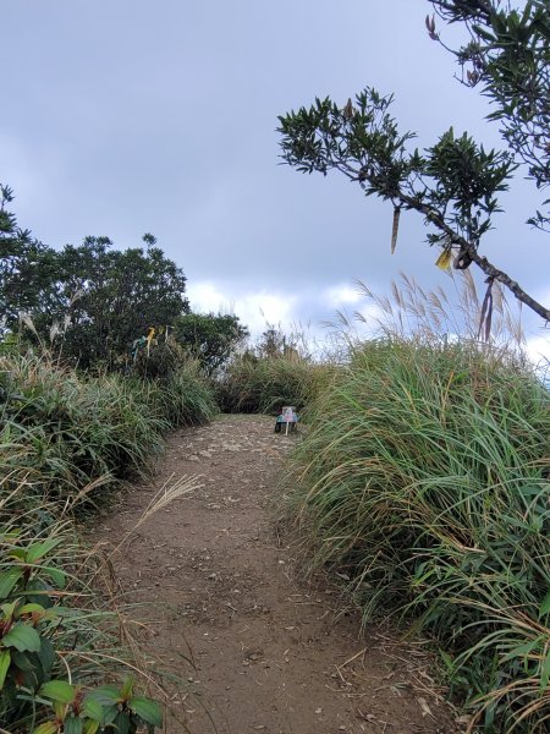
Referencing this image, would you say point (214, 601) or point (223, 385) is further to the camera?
point (223, 385)

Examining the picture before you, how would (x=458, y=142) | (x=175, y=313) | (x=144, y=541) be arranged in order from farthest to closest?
(x=175, y=313) > (x=144, y=541) > (x=458, y=142)

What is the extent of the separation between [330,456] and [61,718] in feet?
7.04

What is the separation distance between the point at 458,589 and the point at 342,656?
2.00 ft

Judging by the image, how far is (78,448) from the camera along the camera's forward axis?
158 inches

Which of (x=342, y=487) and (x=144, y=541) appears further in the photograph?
(x=144, y=541)

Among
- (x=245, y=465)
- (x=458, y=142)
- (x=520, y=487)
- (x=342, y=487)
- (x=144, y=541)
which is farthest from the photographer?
(x=245, y=465)

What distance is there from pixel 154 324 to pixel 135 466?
3.15 meters

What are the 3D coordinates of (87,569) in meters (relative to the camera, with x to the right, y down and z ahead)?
(-0.84, 0.91, 2.30)

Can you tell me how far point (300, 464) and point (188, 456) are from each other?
2225 millimetres

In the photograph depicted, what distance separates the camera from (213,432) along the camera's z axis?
248 inches

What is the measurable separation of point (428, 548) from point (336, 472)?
2.04ft

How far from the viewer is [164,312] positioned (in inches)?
300

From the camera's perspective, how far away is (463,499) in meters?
2.27

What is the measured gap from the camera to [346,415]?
3.29m

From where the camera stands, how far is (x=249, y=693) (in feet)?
6.89

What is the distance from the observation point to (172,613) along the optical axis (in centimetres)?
259

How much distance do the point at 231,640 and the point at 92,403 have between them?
8.99 ft

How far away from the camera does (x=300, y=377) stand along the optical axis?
24.2 feet

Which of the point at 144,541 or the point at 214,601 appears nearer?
the point at 214,601

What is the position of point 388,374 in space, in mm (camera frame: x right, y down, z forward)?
(735, 52, 3316)

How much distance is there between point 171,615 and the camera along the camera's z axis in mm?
2594

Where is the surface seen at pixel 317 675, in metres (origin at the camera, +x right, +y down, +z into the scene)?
(0.18, 1.33, 2.21)
